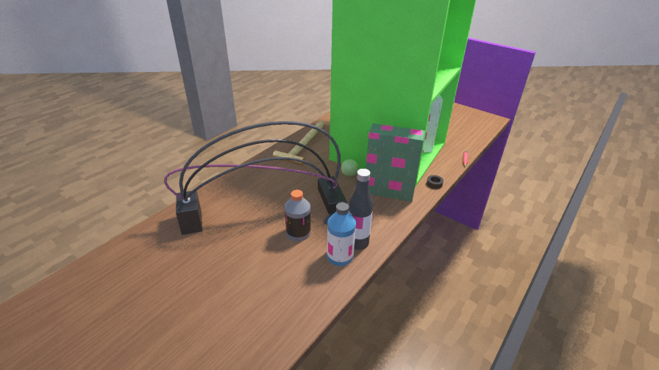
<question>Find the real distance, not the image one, between the point at (396, 176) and the ball at (349, 167). (Unit: cm) A rough figure will do.</question>
<answer>Straight line: 17cm.</answer>
<question>Need the closer of the bottle at (297, 217) and the ball at (349, 167) to the camera.</question>
<answer>Looks like the bottle.</answer>
<question>What distance is the box at (393, 161) from the camera at, in cm? A rough figure will do.</question>
<answer>Depth: 118cm.</answer>
<question>Estimate, in the real 3D scene, the distance from the bottle at (297, 217) to the point at (421, 177). (Unit: cm) A rough figure will do.</question>
<answer>Best guess: 49cm.</answer>
<question>How much distance separates the camera from the point at (298, 199), in cm? A rough figure will do.</question>
<answer>Looks like 104cm.</answer>
<question>How far back from the lens is the point at (309, 225), in cm? A rough figure will do.</question>
<answer>The depth is 109cm.</answer>
